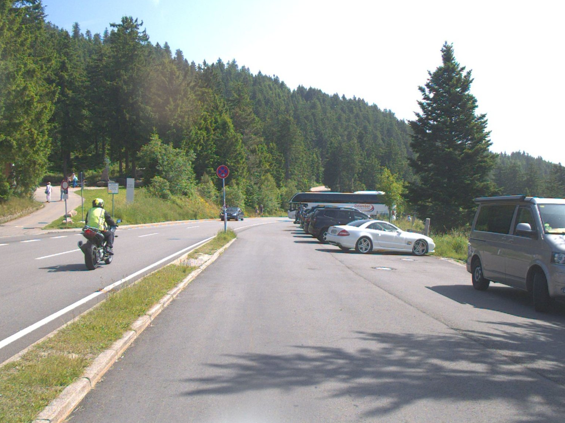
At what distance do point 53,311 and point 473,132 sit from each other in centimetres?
3206

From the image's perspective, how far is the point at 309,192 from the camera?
7259cm

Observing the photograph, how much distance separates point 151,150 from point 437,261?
51.7 meters

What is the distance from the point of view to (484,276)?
13228mm

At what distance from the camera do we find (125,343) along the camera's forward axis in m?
6.36

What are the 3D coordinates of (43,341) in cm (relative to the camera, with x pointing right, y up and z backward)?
(-248, -129, -615)

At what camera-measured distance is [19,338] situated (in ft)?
22.0

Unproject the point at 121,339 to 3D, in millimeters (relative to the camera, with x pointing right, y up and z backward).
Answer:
(-1761, -1331, -6489)

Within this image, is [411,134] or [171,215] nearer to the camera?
[411,134]

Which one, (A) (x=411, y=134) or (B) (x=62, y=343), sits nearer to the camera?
(B) (x=62, y=343)

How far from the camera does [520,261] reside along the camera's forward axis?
11.3 m

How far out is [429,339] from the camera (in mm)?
7228

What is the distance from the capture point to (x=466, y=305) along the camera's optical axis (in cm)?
1051

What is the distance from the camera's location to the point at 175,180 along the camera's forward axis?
6839 centimetres

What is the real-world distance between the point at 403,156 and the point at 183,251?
20853 mm

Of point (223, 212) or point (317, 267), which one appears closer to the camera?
point (317, 267)

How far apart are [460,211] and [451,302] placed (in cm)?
2604

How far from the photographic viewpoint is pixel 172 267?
14.1m

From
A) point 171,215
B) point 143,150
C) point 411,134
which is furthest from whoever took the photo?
point 143,150

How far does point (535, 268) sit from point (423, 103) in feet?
95.9

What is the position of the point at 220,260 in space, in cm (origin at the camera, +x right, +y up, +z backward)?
(-188, -141, -1812)

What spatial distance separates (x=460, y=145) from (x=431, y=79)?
16.5 feet

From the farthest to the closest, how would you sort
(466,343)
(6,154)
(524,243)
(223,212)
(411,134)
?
(223,212), (411,134), (6,154), (524,243), (466,343)
